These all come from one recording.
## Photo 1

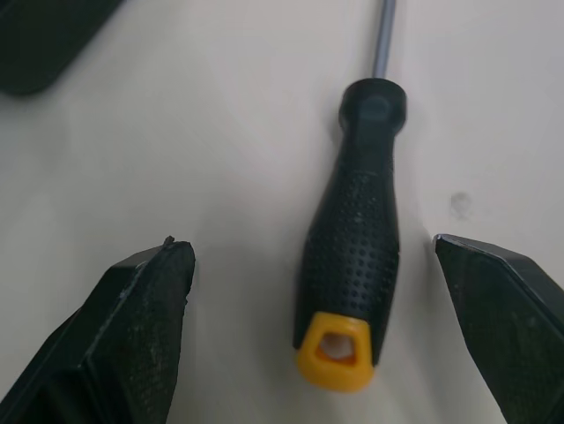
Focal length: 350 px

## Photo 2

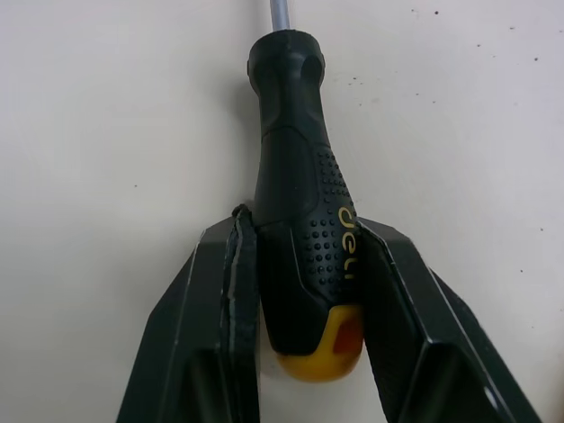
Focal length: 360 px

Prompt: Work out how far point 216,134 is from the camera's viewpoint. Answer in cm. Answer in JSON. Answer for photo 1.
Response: {"estimate_cm": 11.5}

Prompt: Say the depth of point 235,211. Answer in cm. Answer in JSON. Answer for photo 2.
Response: {"estimate_cm": 9.6}

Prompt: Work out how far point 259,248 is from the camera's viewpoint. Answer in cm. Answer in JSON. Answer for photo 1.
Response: {"estimate_cm": 10.2}

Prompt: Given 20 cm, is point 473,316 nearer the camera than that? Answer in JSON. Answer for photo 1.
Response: {"estimate": true}

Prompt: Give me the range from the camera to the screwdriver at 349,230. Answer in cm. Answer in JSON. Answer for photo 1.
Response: {"estimate_cm": 8.5}

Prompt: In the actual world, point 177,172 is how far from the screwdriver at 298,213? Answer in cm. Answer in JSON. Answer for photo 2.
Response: {"estimate_cm": 4.2}

